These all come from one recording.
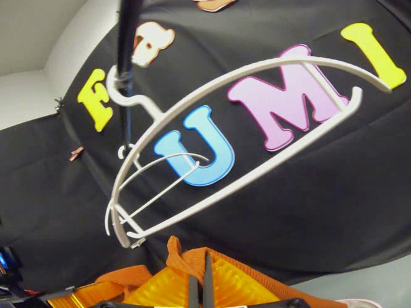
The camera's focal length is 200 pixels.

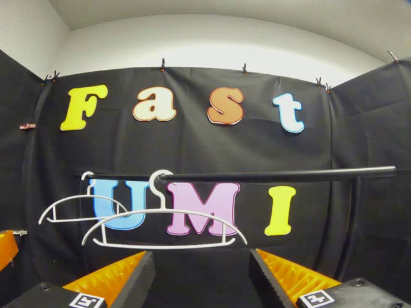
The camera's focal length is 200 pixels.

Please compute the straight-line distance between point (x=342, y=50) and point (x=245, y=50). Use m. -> Close to 1.612 m.
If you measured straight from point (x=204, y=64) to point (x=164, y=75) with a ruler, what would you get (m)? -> Estimated: 0.367 m.
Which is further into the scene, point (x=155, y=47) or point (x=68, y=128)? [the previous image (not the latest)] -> Looks like point (x=68, y=128).
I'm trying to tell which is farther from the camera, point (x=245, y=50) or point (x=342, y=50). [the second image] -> That would be point (x=342, y=50).
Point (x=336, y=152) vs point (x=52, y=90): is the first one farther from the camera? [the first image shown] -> No
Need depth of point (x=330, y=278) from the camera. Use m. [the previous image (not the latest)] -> Its depth is about 0.823 m.
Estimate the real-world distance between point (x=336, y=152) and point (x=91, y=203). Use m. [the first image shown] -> Close to 1.317 m.
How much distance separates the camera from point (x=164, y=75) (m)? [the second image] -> Somewhere near 1.085 m.
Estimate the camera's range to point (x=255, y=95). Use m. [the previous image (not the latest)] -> Close to 0.656 m.
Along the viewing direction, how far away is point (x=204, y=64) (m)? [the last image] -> 1.283 m, roughly.
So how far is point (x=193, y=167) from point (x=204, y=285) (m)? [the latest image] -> Straight line: 0.732 m.
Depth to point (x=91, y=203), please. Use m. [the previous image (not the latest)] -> The camera is 1.059 m from point (x=91, y=203).
